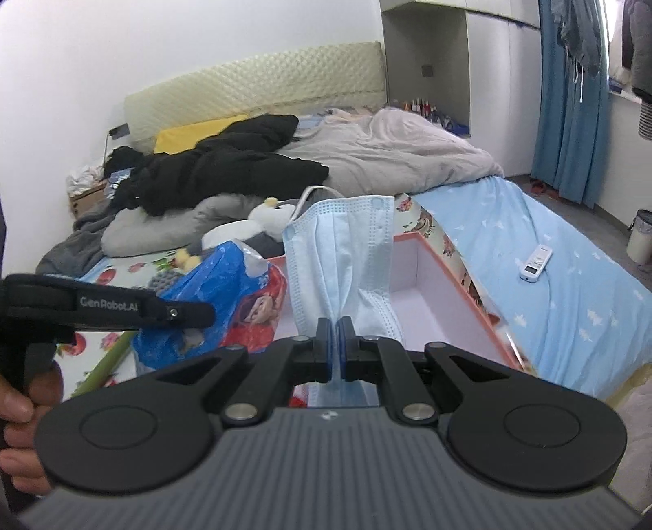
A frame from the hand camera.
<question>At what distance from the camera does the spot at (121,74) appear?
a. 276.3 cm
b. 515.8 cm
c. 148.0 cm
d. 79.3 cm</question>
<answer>c</answer>
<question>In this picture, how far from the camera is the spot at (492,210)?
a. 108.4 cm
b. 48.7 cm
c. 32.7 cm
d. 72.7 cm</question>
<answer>d</answer>
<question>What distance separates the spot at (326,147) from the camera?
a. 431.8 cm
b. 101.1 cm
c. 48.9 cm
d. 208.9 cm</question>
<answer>b</answer>
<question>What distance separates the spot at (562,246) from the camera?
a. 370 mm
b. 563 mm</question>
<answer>b</answer>
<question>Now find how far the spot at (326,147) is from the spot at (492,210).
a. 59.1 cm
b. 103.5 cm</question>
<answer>a</answer>
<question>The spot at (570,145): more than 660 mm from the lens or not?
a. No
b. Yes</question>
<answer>b</answer>
